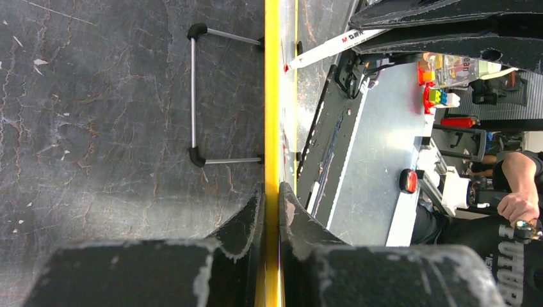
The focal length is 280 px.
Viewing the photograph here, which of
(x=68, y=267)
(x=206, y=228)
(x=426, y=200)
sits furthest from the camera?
(x=426, y=200)

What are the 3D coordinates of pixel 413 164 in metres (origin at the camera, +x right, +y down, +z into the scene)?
(0.411, 0.029, 0.824)

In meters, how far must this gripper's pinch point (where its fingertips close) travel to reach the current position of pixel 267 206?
0.040

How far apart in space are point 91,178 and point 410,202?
0.821 meters

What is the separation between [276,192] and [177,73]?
0.224 meters

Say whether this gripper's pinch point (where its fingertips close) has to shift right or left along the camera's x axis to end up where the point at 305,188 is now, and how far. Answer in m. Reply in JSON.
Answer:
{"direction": "right", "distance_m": 0.052}

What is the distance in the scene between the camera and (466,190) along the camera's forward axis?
3.476 feet

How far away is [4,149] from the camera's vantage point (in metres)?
0.203

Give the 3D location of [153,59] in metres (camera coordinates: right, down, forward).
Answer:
(-0.122, -0.095, 0.274)

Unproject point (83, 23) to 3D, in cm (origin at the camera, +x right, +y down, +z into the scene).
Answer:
(-16.3, -11.1, 23.2)

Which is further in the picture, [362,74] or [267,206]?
[362,74]

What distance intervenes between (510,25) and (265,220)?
167 millimetres

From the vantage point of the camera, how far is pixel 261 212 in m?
0.106

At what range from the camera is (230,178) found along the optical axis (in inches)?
13.80

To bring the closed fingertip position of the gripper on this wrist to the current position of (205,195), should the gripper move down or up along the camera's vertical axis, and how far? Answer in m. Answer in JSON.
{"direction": "down", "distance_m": 0.030}

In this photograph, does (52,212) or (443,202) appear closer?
(52,212)

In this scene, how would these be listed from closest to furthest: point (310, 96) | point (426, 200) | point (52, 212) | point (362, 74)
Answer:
point (52, 212) < point (310, 96) < point (362, 74) < point (426, 200)

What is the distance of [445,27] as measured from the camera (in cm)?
16.0

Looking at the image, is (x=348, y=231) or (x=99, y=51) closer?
(x=99, y=51)

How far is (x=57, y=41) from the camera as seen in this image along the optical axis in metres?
0.221

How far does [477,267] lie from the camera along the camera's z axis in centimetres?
3.4

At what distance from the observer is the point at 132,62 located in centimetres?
26.1

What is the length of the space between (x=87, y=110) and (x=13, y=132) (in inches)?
2.01

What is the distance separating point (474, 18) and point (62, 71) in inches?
11.49

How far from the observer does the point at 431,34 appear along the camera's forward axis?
16.3 cm

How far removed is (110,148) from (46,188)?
0.057 metres

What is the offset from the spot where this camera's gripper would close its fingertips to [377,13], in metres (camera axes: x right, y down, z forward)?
(0.066, -0.107, 0.023)
